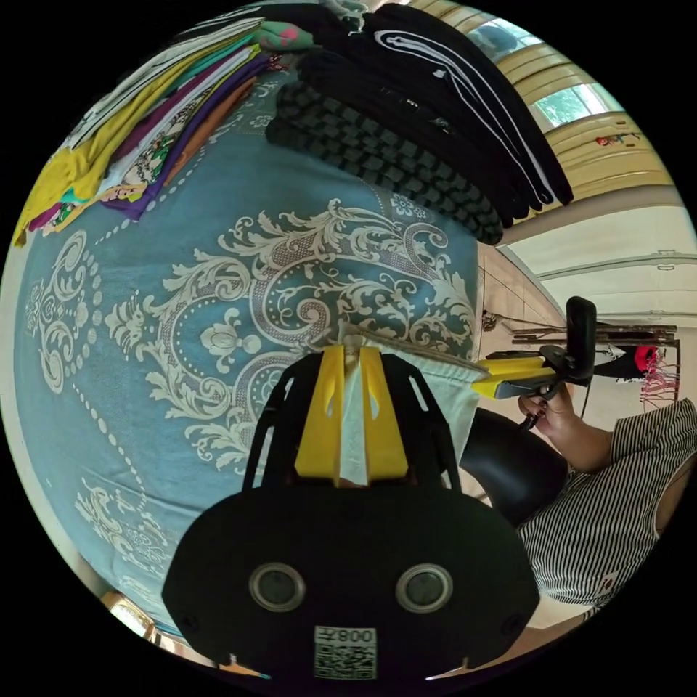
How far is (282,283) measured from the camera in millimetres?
214

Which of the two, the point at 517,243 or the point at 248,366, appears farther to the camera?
the point at 517,243

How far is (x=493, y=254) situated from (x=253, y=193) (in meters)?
1.731

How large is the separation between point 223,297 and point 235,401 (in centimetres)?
11.6

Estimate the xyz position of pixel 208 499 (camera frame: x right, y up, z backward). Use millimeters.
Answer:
(-190, -192, -188)

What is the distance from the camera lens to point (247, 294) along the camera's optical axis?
0.202 m

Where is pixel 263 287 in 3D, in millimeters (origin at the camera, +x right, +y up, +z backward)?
(-98, 74, -207)

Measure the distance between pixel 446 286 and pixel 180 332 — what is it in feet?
1.173

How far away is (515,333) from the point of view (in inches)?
54.36

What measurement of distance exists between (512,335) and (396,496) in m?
1.910

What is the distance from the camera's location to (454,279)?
0.284 metres

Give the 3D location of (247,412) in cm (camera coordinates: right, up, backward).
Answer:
(-11.7, -6.6, -20.6)

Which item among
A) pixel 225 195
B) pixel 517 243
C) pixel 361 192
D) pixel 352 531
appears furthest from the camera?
pixel 517 243

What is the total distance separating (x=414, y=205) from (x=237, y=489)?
0.476 m

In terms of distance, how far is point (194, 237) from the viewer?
0.176m

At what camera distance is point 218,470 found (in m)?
0.194

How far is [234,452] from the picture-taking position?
7.92 inches

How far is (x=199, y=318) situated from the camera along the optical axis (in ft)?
0.608

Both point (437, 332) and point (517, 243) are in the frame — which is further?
point (517, 243)

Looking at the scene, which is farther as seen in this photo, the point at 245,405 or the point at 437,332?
the point at 437,332

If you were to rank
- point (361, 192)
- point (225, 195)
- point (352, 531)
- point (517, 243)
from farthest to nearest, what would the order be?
point (517, 243) > point (361, 192) > point (225, 195) > point (352, 531)

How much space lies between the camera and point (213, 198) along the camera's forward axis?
177mm

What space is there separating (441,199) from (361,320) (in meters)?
0.232
